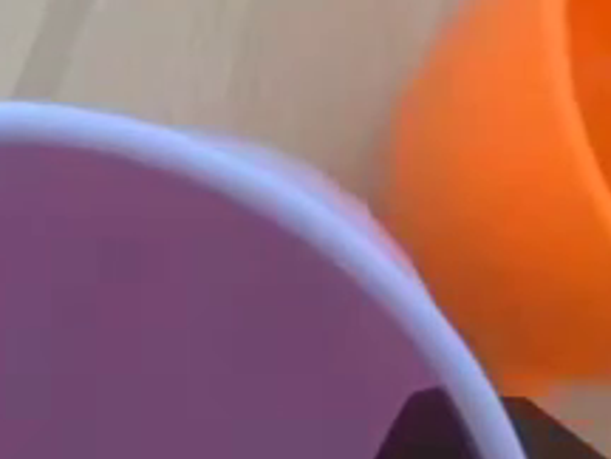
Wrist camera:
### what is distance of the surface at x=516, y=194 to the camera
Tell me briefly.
Looks like 12.2 cm.

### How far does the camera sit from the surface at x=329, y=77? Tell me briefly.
About 19.2 cm from the camera.

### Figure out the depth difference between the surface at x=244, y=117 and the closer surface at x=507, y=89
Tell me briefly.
Approximately 6.8 cm.

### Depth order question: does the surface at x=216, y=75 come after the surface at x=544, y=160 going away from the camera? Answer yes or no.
Yes

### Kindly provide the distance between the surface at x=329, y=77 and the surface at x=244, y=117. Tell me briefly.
I get 2.0 cm.

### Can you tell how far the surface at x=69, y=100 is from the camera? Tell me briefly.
Somewhere near 18.0 cm.

